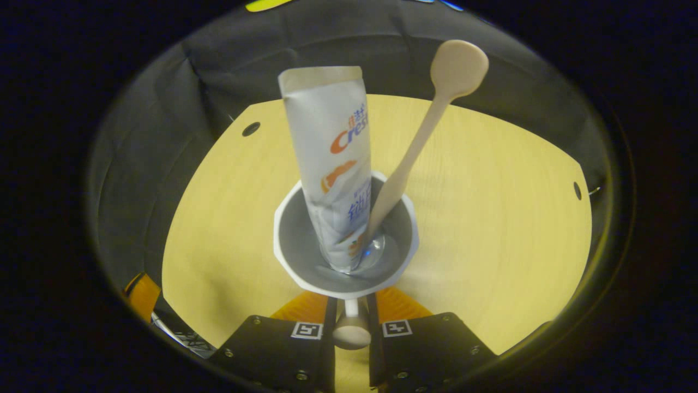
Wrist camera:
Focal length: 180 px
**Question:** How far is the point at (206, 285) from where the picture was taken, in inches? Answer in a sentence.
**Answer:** The camera sees the point at (206, 285) at a depth of 9.3 inches.

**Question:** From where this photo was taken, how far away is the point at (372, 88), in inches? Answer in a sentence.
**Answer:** The camera is separated from the point at (372, 88) by 14.5 inches.

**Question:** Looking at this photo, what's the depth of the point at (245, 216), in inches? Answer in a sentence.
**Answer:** From where the picture was taken, the point at (245, 216) is about 10.8 inches away.

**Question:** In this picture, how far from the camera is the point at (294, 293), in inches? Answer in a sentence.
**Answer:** From the viewpoint of this photo, the point at (294, 293) is 8.2 inches away.

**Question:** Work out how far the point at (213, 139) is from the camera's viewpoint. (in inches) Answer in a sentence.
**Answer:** From the viewpoint of this photo, the point at (213, 139) is 26.0 inches away.

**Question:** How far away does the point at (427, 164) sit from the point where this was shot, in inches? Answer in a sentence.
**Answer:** Looking through the camera, the point at (427, 164) is about 9.5 inches away.

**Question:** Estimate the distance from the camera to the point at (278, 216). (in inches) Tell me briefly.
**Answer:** The point at (278, 216) is at a depth of 4.2 inches.

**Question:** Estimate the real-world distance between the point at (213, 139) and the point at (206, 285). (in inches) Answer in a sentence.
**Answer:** The real-world distance between the point at (213, 139) and the point at (206, 285) is approximately 32.5 inches.

